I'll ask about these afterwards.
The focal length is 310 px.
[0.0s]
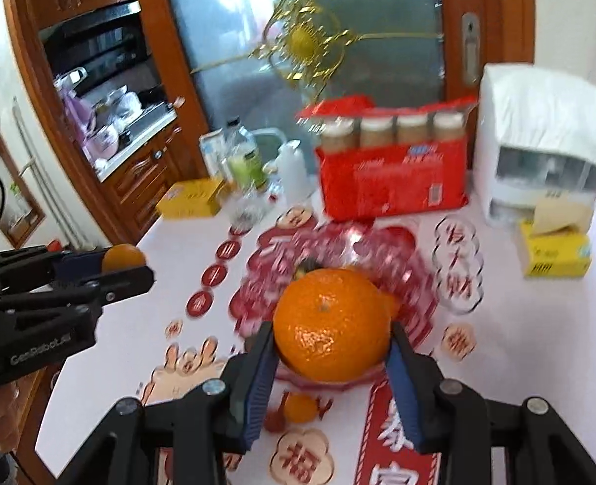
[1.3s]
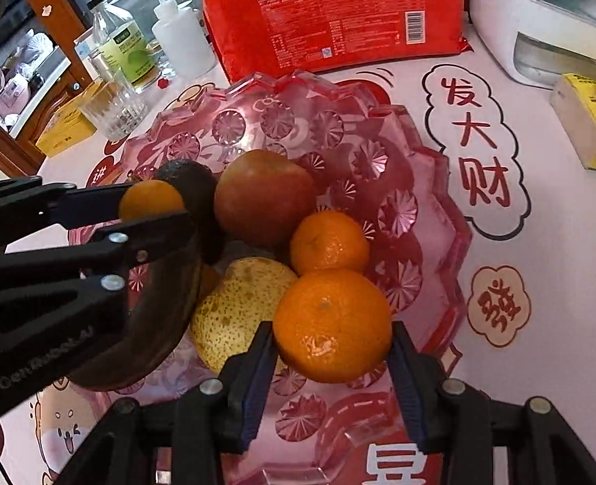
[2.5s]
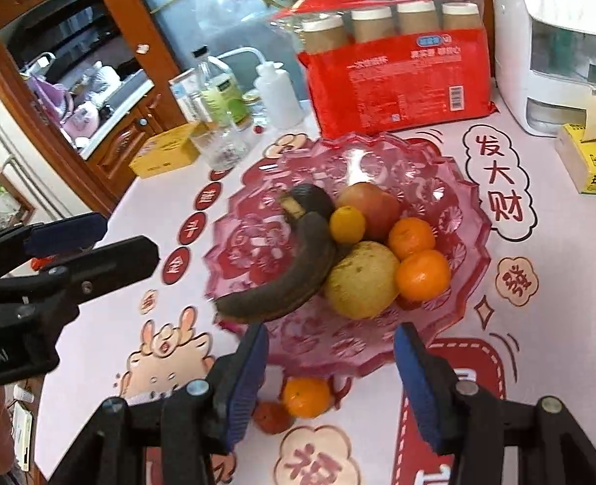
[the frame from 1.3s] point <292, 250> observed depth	17.0cm.
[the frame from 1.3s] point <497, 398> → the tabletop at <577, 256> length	12.8cm.
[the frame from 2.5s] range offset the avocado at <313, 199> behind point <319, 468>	9.6cm.
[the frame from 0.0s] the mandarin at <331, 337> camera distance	9.7cm.
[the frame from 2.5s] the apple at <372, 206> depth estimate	28.6cm.
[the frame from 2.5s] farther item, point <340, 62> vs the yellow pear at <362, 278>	Point <340, 62>.
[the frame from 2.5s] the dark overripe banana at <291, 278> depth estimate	24.9cm.
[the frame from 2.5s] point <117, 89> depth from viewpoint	129.0cm.
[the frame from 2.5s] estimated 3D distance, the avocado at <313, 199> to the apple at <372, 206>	6.2cm.
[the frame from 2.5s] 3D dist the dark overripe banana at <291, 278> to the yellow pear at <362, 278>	5.9cm.
